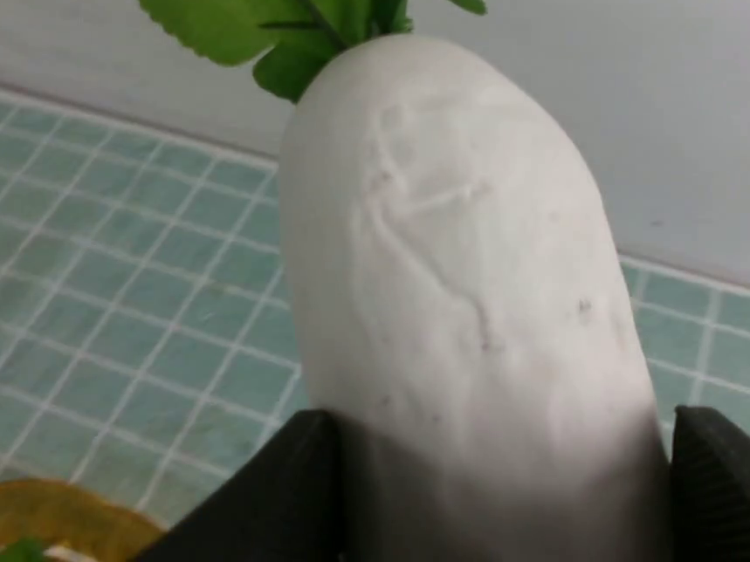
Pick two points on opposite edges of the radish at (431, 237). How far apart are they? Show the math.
True span ≈ 4.5 cm
Opposite edges: (291, 290), (591, 177)
Span in the image = √((591 - 291)² + (290 - 177)²) = 321 px
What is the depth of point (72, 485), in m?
0.44
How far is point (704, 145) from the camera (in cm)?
43.3
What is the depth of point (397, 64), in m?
0.11
